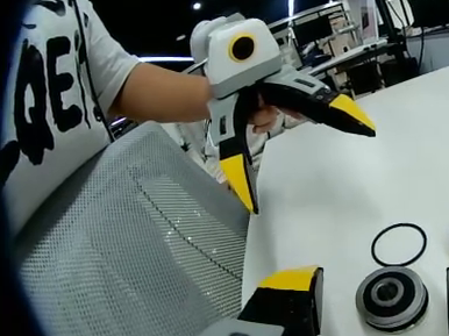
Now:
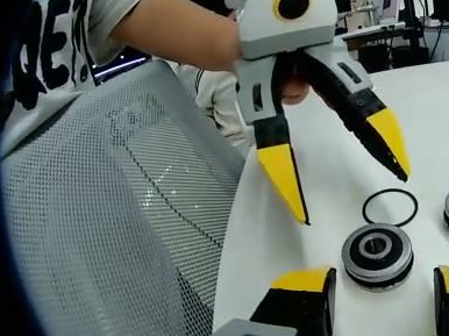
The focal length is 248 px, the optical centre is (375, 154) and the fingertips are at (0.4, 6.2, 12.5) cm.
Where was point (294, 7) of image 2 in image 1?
[244, 49]
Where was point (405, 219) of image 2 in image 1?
[415, 254]
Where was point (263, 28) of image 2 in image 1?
[225, 71]
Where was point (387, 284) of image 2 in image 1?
[403, 328]
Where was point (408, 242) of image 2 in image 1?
[420, 281]
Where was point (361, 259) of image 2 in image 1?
[375, 307]
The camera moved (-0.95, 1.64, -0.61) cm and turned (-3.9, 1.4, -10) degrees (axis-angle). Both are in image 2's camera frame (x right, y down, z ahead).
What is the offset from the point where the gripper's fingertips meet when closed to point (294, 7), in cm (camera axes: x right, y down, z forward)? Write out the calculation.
Same point in image 1: (244, 49)
Lens distortion: too large to triangulate
Depth by eye ≈ 14.3 cm
Right of the camera ≈ -5.6 cm
Down from the camera ≈ -10.2 cm
Offset = (right, down, depth) - fingertips = (-5.6, -10.2, 14.3) - (0.4, 6.2, 12.5) = (-6.0, -16.4, 1.8) cm
Between the fingers? no
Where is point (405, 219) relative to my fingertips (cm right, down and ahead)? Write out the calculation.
Same point in image 1: (415, 254)
Lens distortion: too large to triangulate
Depth by eye ≈ 17.9 cm
Right of the camera = (x - centre x) × depth / focal length = (405 - 375) × 17.9 / 248 = 2.2 cm
Down from the camera = (y - centre y) × depth / focal length = (219 - 154) × 17.9 / 248 = 4.7 cm
Offset = (right, down, depth) - fingertips = (2.2, 4.7, 17.9) - (0.4, 6.2, 12.5) = (1.8, -1.5, 5.4) cm
Between the fingers? no
